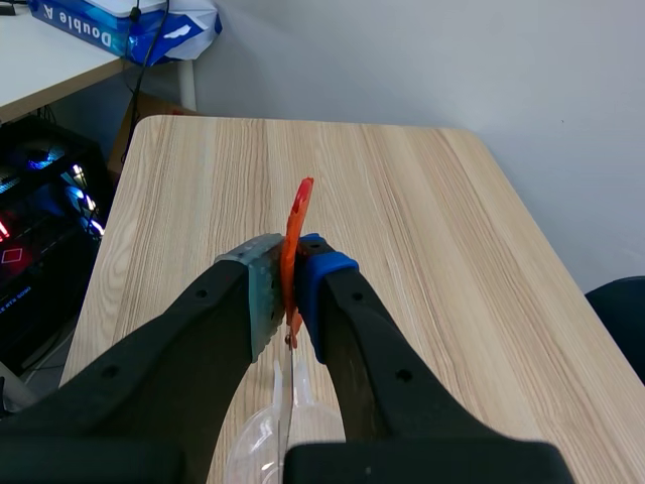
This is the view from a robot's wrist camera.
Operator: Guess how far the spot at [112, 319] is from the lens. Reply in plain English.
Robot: The depth is 39.8 centimeters.
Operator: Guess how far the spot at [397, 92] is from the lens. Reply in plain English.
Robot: The depth is 74.3 centimeters.
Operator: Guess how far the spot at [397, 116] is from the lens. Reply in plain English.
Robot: The depth is 77.4 centimeters.
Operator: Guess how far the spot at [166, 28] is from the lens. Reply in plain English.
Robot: The depth is 71.0 centimeters.
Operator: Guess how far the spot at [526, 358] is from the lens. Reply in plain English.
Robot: The depth is 43.7 centimeters.
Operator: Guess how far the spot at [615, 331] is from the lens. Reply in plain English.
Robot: The depth is 48.3 centimeters.
